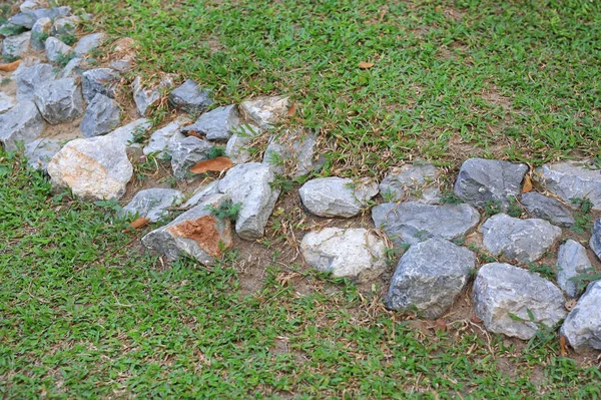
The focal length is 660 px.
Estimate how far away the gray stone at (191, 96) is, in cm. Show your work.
Opposite edges: (176, 87), (206, 110)
True size ≈ 25.1 cm
Size in pixels = √((206 − 176)² + (110 − 87)²) = 38 px
Distance from the camera = focal length × true size / size in pixels = 660 × 25.1 / 38 = 435.9 cm
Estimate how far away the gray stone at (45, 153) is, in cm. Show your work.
Opposite edges: (51, 138), (33, 169)
True size ≈ 24.2 cm
Size in pixels = √((51 − 33)² + (169 − 138)²) = 36 px
Distance from the camera = focal length × true size / size in pixels = 660 × 24.2 / 36 = 443.7 cm
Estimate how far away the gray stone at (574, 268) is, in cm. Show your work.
Opposite edges: (574, 240), (572, 297)
True size ≈ 29.3 cm
Size in pixels = √((574 − 572)² + (297 − 240)²) = 57 px
Distance from the camera = focal length × true size / size in pixels = 660 × 29.3 / 57 = 339.3 cm
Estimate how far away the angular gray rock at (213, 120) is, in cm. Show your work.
Opposite edges: (181, 130), (238, 120)
True size ≈ 37.8 cm
Size in pixels = √((238 − 181)² + (130 − 120)²) = 58 px
Distance from the camera = focal length × true size / size in pixels = 660 × 37.8 / 58 = 430.1 cm
